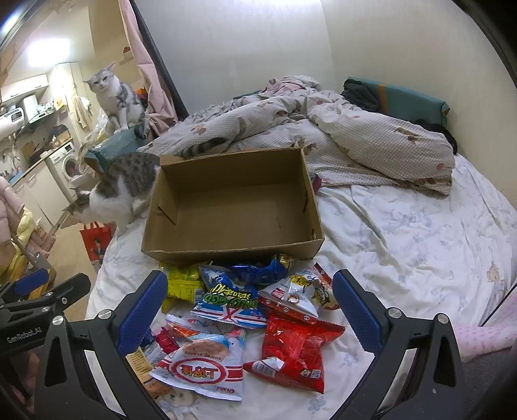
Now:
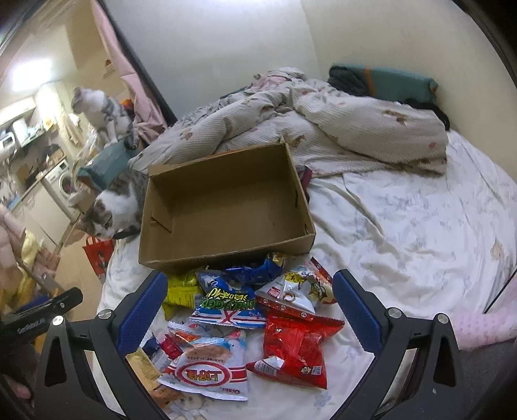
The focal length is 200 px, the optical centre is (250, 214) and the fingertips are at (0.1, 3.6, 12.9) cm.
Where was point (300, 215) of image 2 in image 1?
[309, 220]
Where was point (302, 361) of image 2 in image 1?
[303, 364]
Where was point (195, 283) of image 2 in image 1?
[197, 278]
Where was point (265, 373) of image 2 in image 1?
[262, 374]
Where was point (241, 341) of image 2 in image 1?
[240, 340]
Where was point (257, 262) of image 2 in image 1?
[263, 262]
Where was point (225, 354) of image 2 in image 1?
[224, 351]
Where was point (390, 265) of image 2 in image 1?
[392, 277]
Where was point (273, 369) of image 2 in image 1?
[272, 370]
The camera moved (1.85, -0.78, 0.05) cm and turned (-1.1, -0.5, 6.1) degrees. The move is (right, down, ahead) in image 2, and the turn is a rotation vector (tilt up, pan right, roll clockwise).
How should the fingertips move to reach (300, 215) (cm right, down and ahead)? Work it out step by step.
Match in image 1: (309, 220)
Lens distortion: small
With the camera's turn undone = (309, 220) rotated by (1.1, 0.5, -6.1) degrees = (311, 210)
Disparity in x = 311 - 300 = 11 px
Pixels from centre = 311 - 250 = 61 px
Depth = (focal length · move right - pixels from centre · move ahead) / disparity = (200 · 1.85 - 61 · 0.05) / 11 = (370 - 3.05) / 11 = 366.95 / 11 = 33.4 cm
Right of the camera ≈ 8.6 cm
Down from the camera ≈ 0.1 cm
From the fingertips = (right, down, depth) - fingertips = (8.6, 0.1, 33.4) - (0.1, 3.6, 12.9) = (8.5, -3.5, 20.5) cm
Is that point where the fingertips would close? no
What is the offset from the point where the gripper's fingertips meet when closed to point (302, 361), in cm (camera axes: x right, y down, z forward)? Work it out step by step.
Match in image 1: (303, 364)
Lens distortion: too large to triangulate
Depth ≈ 16.9 cm
Right of the camera ≈ 5.7 cm
Down from the camera ≈ 16.1 cm
From the fingertips = (right, down, depth) - fingertips = (5.7, 16.1, 16.9) - (0.1, 3.6, 12.9) = (5.6, 12.5, 4.0) cm
Is that point where the fingertips would close? no
